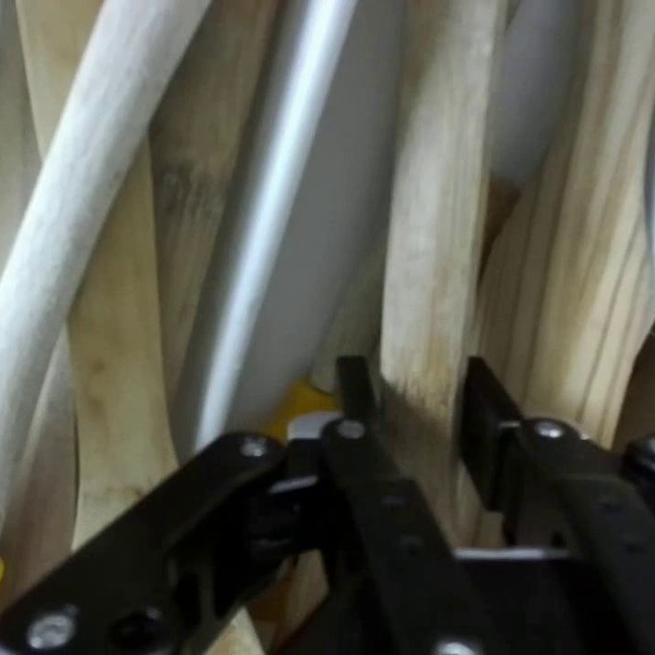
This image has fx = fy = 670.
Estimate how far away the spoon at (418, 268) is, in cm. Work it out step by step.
Actual size ≈ 2.1 cm
Endpoints: (384, 267), (477, 272)
Size in pixels = √((477 - 384)² + (272 - 267)²) = 93 px
Distance from the camera = focal length × actual size / size in pixels = 670 × 2.1 / 93 = 15.1 cm
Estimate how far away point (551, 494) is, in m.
0.107
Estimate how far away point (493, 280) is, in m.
0.179
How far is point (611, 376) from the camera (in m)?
0.160
